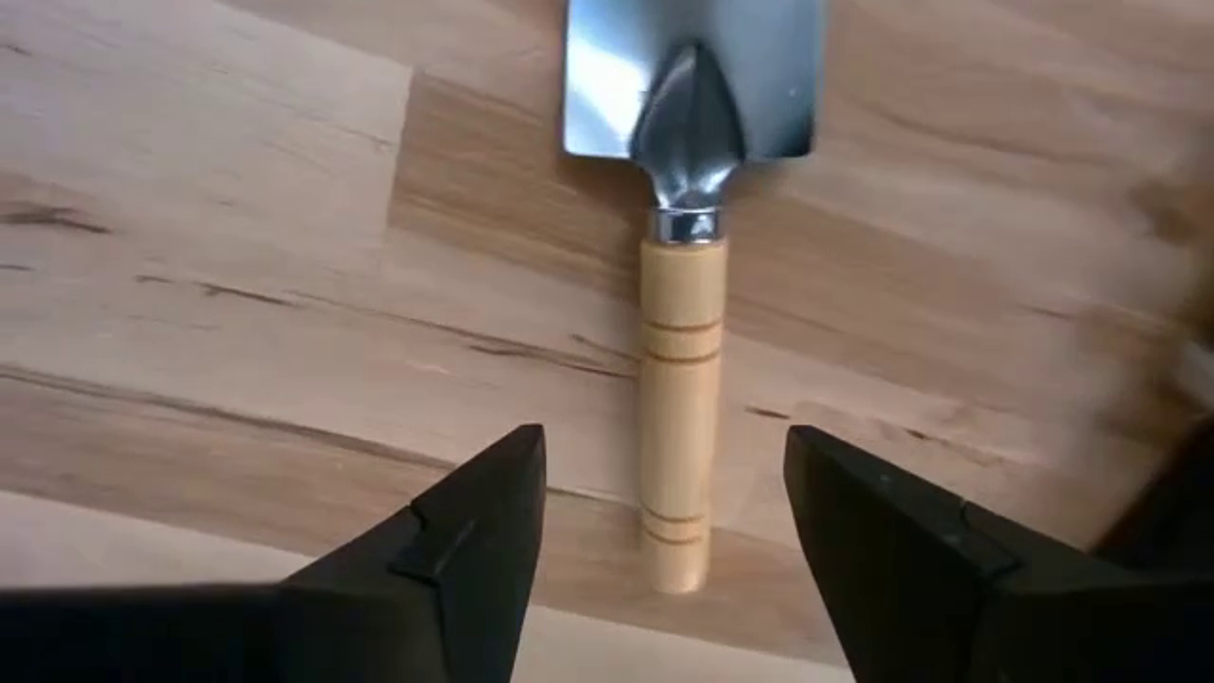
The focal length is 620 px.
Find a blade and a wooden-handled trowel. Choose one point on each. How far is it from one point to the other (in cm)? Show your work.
Blade: pixel (689, 148), depth ≈ 11.6 cm
Wooden-handled trowel: pixel (689, 69), depth ≈ 11.2 cm
Offset across the image ≈ 1.3 cm
Depth offset = 11.6 - 11.2 = 0.4 cm
Total distance = √(offset across the image² + depth offset²) = √(1.3² + 0.4²) = 1.4 cm
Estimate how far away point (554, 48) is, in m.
0.115
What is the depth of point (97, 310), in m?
0.139
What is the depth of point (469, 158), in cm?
12.4
